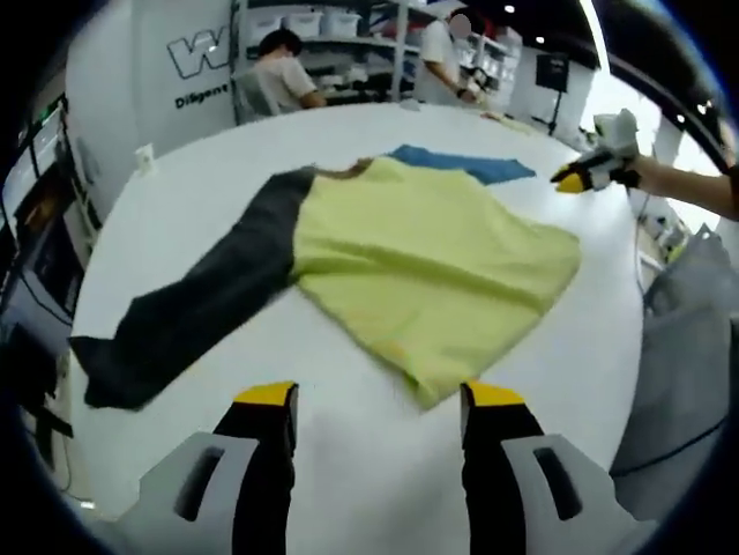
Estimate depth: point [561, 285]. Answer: I'd say 24.0 cm.
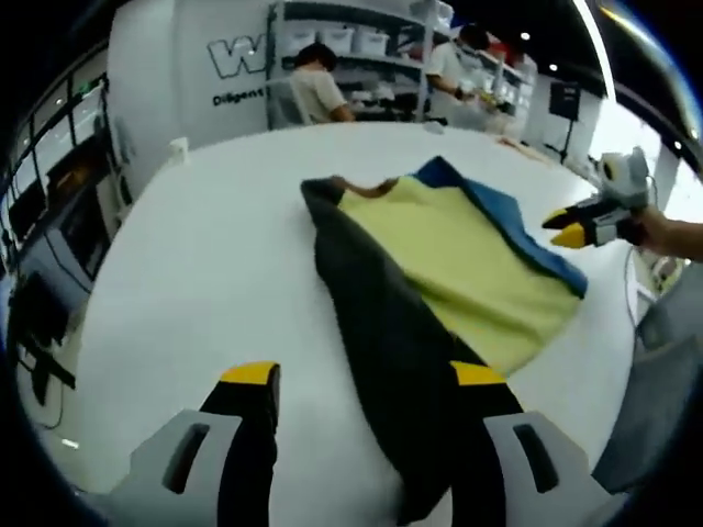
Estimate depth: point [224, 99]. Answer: I'd say 163.1 cm.
